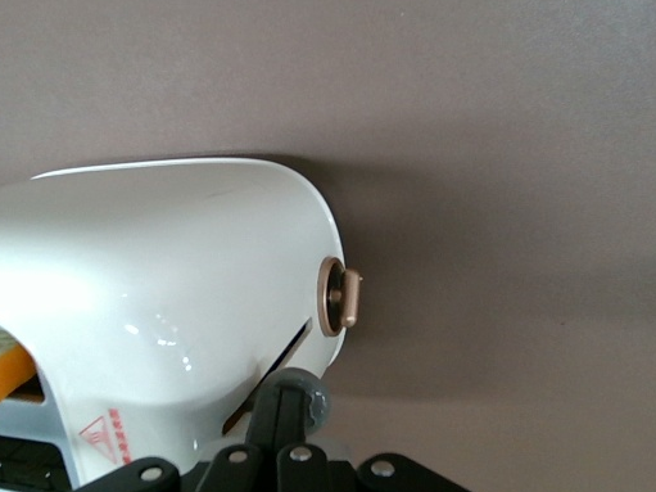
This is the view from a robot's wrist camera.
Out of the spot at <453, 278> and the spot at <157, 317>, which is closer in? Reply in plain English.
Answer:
The spot at <157, 317> is closer.
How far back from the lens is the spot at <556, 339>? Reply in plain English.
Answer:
262mm.
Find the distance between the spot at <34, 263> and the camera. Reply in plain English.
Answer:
Somewhere near 140mm.
